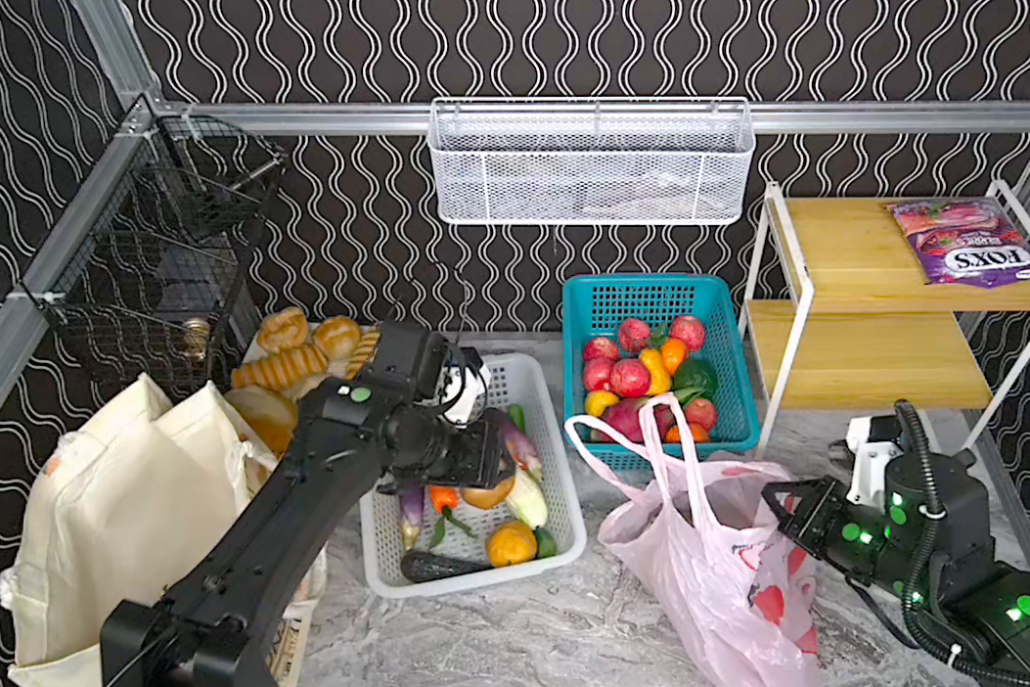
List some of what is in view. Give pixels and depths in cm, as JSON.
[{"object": "white wooden two-tier shelf", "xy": [855, 302], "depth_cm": 80.5}, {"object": "green round fruit", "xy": [694, 377], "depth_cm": 109.5}, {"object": "striped long bread back", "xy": [275, 370], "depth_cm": 113.2}, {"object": "twisted bun", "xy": [280, 328], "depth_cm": 118.1}, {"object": "purple Fox's candy bag", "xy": [974, 240], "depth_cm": 82.2}]
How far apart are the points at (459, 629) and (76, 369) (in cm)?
51.9
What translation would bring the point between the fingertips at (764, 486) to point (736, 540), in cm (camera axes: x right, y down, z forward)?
-3.7, 4.8, -3.7
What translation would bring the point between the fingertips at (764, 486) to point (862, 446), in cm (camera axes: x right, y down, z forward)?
7.1, -4.4, -6.9
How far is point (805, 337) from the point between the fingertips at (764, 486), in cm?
19.9
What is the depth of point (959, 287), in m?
0.81
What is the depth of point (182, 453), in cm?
78.8
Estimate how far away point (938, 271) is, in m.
0.81
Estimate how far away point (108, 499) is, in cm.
75.6
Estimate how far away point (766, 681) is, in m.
0.79
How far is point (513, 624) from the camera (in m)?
0.92
